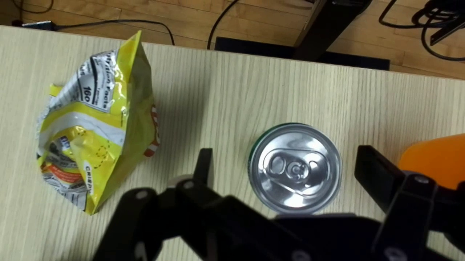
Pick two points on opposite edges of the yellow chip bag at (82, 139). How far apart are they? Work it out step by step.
Real size ≈ 12.3 cm
Edge pixels: (44, 179), (151, 70)
Size in pixels = √((151 − 44)² + (179 − 70)²) = 153 px
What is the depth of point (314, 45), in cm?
70.9
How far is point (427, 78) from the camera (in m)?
0.268
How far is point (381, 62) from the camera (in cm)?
91.4
